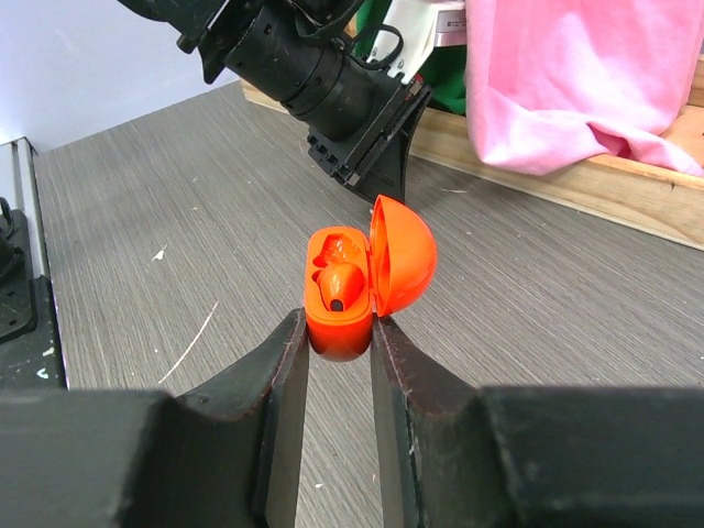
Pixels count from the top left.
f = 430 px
Depth check: is the glossy orange rounded charging case near 340,326 in front of the spot at 356,68 from the camera's point of view? Yes or no?
Answer:
yes
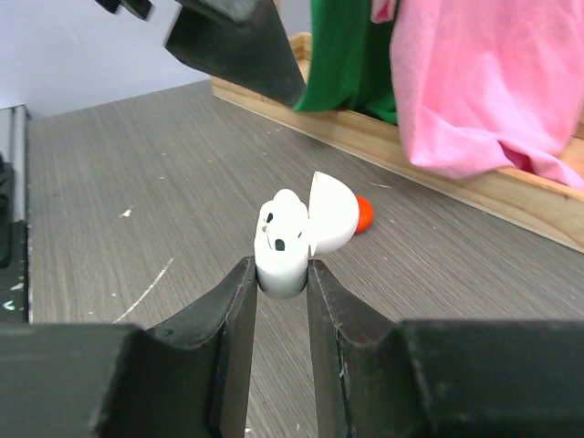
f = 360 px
Depth check: is the spot at 165,81 in front of the spot at 381,106 from the camera's point of view? Yes or no?
Answer:
no
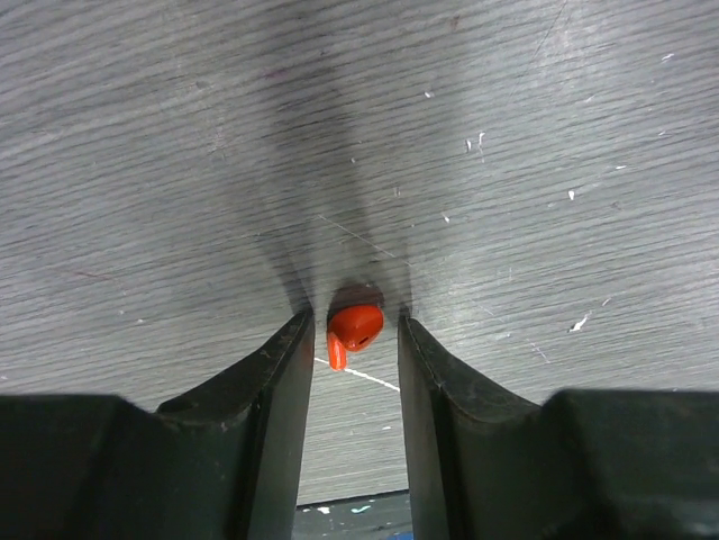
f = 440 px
Depth check: is the small red earbud near 357,326 in front of the spot at 251,46 from the camera's point of view? Yes or no?
Answer:
no
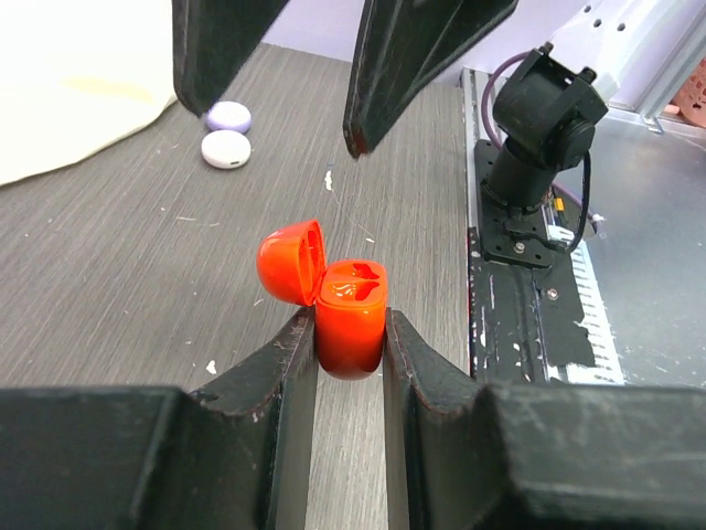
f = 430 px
Depth check: is the red charging case near 351,319 in front of the spot at 166,212 from the camera's point of view? Yes or no?
Answer:
yes
